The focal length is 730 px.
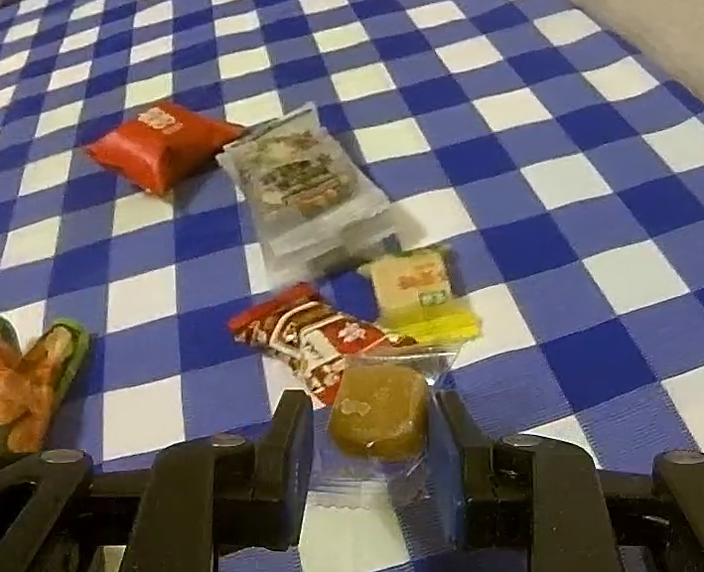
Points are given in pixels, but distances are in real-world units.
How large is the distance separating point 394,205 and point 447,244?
3.1cm

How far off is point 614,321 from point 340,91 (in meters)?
0.186

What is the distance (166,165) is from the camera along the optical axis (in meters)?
0.298

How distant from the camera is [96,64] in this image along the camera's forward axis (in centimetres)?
43.0

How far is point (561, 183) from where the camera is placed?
272 millimetres

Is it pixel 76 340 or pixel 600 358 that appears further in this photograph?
pixel 76 340

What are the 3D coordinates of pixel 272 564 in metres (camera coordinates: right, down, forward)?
(-0.021, 0.073, 0.184)

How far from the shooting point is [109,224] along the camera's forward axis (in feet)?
1.002

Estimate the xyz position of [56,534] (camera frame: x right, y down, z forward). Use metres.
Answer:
(-0.032, 0.028, 0.074)

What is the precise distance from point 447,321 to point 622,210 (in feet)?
0.269

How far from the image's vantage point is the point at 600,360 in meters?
0.212

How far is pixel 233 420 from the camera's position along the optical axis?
221mm

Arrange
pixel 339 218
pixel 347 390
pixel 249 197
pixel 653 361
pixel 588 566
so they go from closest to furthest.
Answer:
pixel 588 566 < pixel 347 390 < pixel 653 361 < pixel 339 218 < pixel 249 197

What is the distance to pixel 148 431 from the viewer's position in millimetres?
223

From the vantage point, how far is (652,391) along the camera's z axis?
0.199 meters

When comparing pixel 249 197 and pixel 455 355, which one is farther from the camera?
pixel 249 197

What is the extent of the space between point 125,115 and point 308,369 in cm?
22.4

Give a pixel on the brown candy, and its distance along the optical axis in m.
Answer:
[379, 413], 0.140 m
